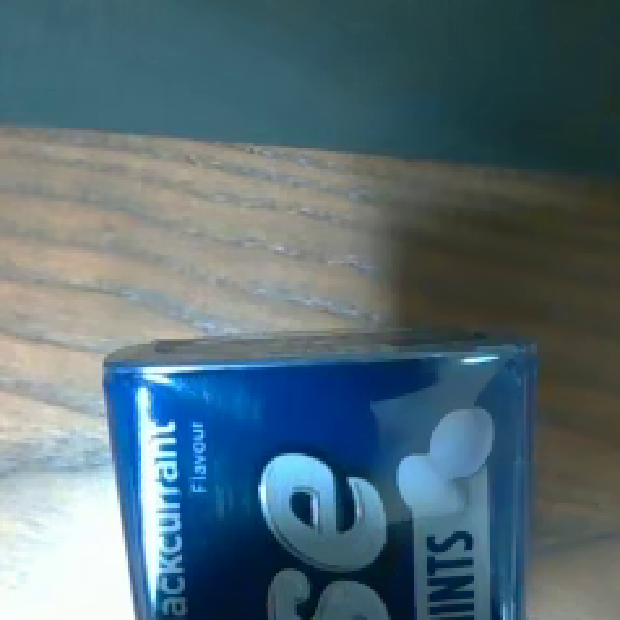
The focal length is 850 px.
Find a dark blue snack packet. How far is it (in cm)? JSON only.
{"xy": [324, 451], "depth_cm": 7.4}
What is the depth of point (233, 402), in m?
0.073
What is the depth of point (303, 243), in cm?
15.4
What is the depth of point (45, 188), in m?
0.161
